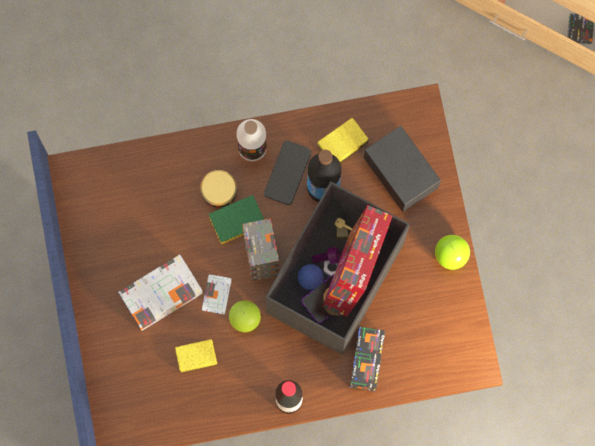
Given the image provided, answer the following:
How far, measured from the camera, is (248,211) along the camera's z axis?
4401 mm

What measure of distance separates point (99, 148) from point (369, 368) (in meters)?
0.827

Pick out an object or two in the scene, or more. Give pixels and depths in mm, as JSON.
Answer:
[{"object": "sponge", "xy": [195, 355], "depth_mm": 4327}]

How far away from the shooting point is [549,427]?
523.7cm

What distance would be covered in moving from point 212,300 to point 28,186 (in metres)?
1.176

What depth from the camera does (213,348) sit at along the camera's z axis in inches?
170.54

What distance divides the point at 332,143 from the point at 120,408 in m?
0.790

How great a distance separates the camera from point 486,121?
5421mm

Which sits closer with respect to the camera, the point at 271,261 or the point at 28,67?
the point at 271,261

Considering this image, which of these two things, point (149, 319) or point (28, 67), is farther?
point (28, 67)

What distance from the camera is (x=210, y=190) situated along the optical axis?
14.454 ft

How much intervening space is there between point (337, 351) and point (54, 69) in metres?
1.545

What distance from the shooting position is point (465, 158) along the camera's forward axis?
5398 mm

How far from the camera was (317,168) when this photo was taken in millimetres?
4219

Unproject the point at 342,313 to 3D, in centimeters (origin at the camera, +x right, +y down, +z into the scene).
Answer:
(10.1, 20.2, 423.4)

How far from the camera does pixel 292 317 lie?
4.221 m

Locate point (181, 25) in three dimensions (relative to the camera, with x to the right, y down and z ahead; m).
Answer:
(-0.337, -0.572, 5.479)
